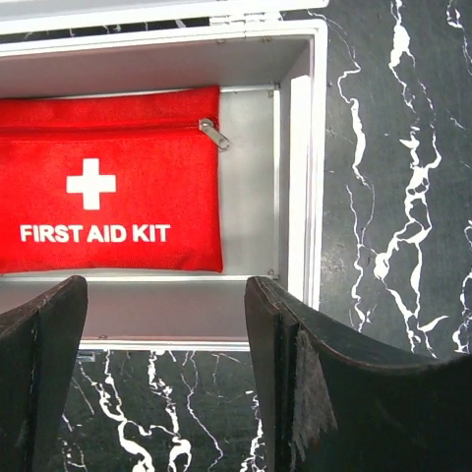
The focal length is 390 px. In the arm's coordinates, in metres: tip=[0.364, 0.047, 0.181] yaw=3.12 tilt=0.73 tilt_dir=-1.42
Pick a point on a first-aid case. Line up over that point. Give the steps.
First-aid case: pixel (173, 115)
Where the gripper would land: (198, 233)
Error right in the image: about -0.019 m
Error up in the image: about 0.084 m
Image right, in the arm's axes = (cos(yaw), sin(yaw)) = (cos(3.12), sin(3.12)) = (-1.000, 0.022)
Image up, in the arm's axes = (-sin(yaw), cos(yaw)) = (-0.022, -1.000)
Move = error right * image right + error up * image up = -0.019 * (-1.000, 0.022) + 0.084 * (-0.022, -1.000) = (0.017, -0.084) m
New position = tip + move = (0.364, 0.047) + (0.017, -0.084) = (0.381, -0.037) m
Distance to move = sqrt(0.017^2 + (-0.084)^2) = 0.086 m
Lined up before the move (within 0.02 m)? 0.086 >= 0.02, so no
